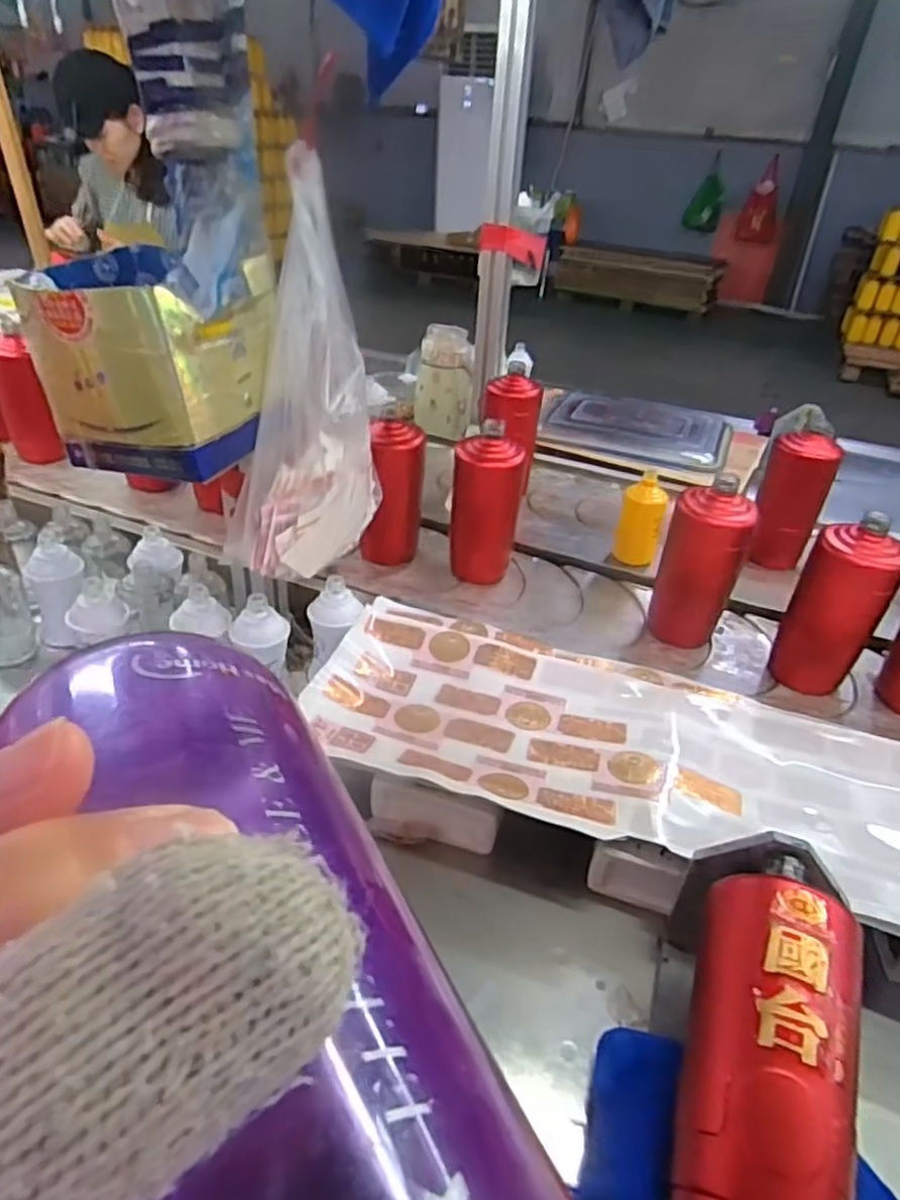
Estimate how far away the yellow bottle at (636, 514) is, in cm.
91.7
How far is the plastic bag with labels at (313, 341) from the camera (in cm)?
60.6
